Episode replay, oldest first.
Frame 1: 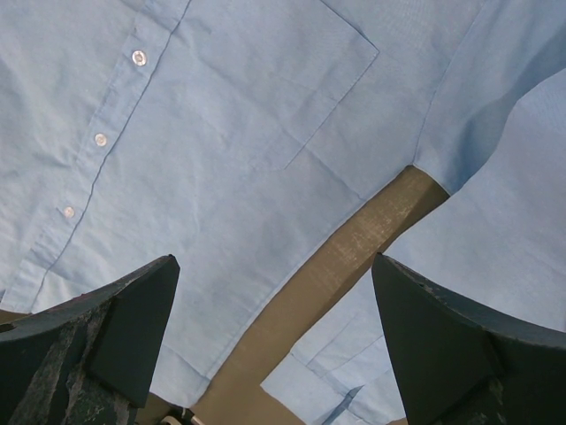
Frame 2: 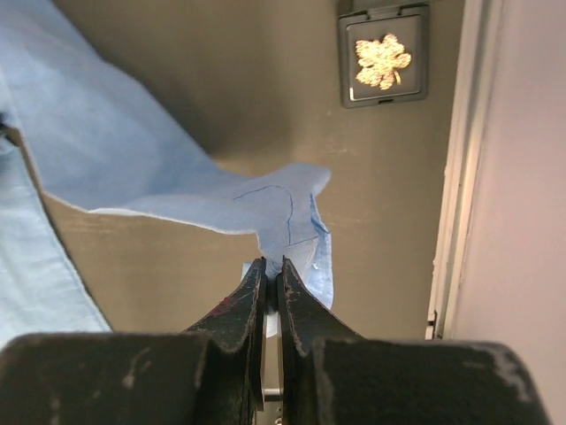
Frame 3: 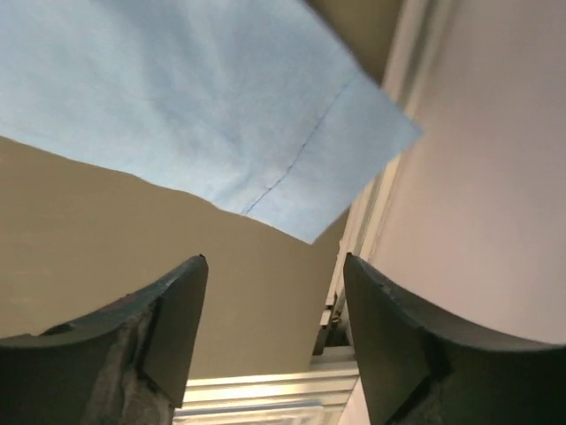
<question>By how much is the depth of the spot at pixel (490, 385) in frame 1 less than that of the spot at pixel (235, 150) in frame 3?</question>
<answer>0.131 meters.</answer>
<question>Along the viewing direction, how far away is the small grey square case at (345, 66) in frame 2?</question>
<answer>0.277 meters.</answer>
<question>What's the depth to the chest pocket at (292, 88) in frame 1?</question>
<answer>0.271 meters.</answer>
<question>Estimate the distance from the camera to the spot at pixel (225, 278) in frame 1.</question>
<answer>0.330 meters.</answer>
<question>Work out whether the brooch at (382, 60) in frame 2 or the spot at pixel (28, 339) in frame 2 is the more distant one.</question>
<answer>The brooch at (382, 60) in frame 2.</answer>
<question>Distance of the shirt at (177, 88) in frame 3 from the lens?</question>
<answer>0.175 meters.</answer>
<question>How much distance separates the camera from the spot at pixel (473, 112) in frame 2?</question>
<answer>0.306 meters.</answer>
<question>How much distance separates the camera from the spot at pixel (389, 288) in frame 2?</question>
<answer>0.371 meters.</answer>
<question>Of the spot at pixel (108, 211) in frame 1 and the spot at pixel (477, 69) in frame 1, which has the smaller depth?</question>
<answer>The spot at pixel (477, 69) in frame 1.</answer>
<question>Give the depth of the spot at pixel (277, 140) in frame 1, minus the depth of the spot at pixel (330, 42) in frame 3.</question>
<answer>0.112 meters.</answer>
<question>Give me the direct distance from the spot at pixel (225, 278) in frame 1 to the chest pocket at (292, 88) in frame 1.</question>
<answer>0.180 meters.</answer>
